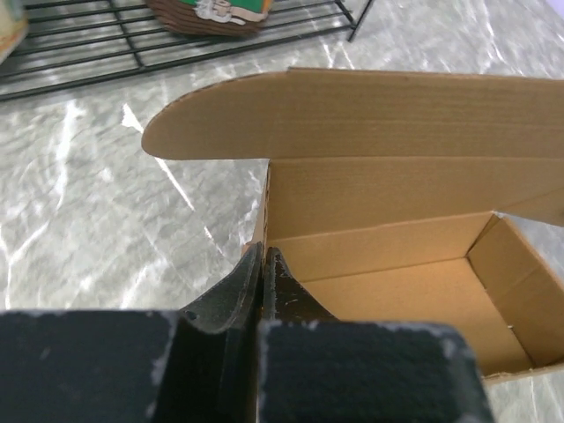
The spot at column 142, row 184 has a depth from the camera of 24.4 cm.
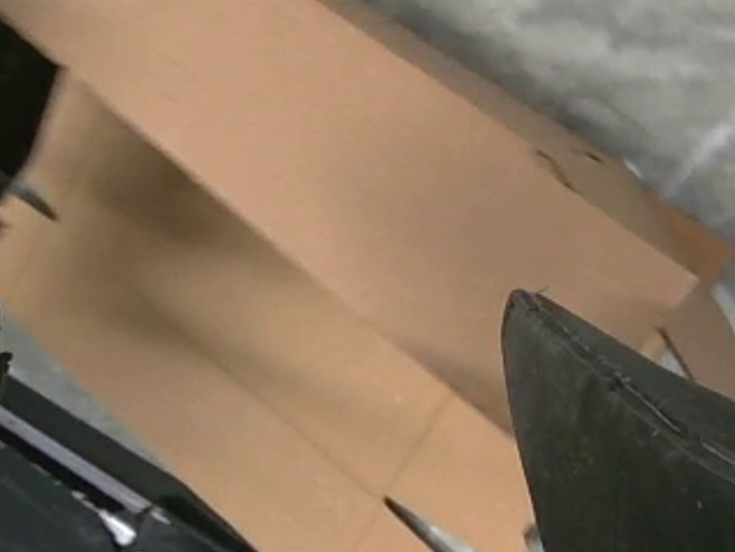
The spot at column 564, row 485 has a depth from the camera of 12.4 cm.
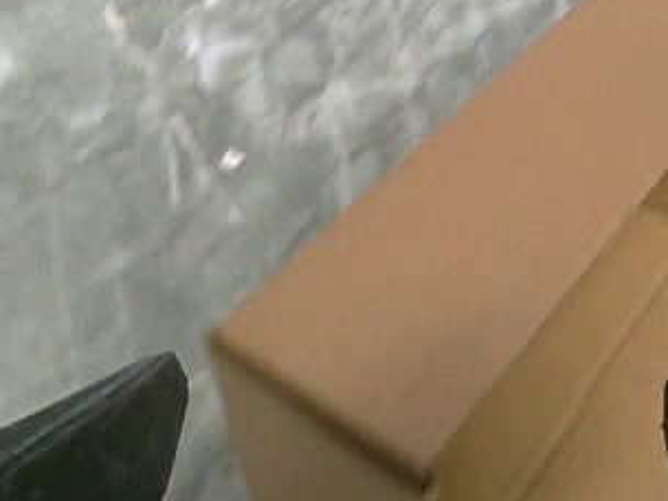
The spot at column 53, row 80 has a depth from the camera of 26.8 cm.
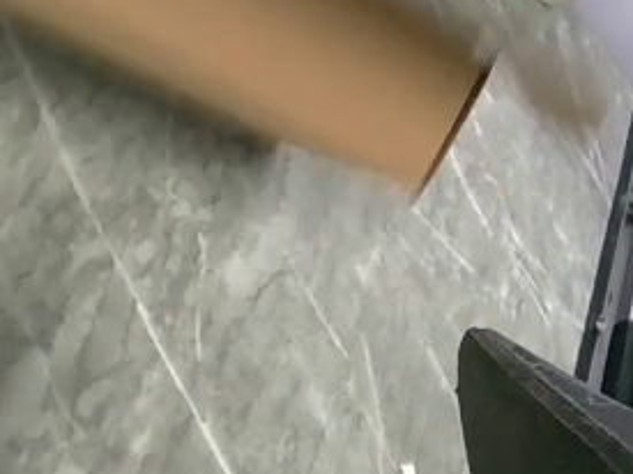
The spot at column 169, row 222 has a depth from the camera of 30.5 cm.
